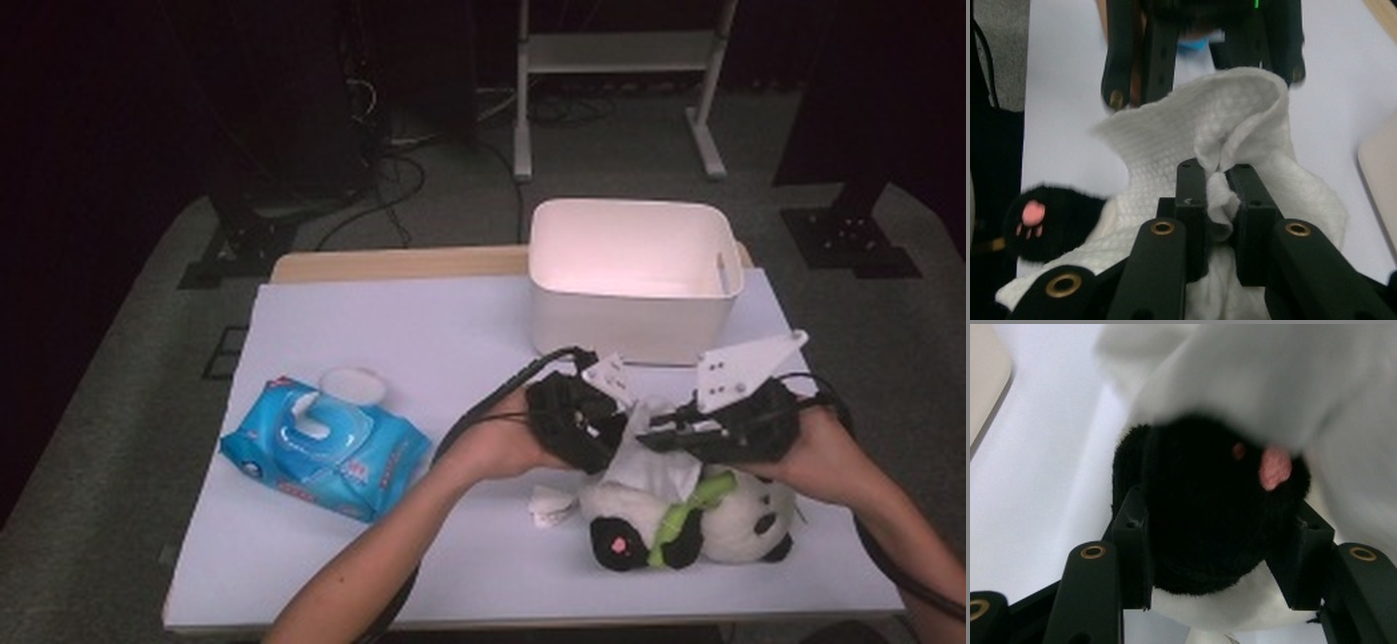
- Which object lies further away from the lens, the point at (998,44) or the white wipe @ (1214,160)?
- The point at (998,44).
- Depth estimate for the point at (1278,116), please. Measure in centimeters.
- 10 cm.
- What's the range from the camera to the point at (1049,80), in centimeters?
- 31 cm.
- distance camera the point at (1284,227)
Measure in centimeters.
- 7 cm.
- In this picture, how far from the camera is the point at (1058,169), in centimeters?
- 27 cm.
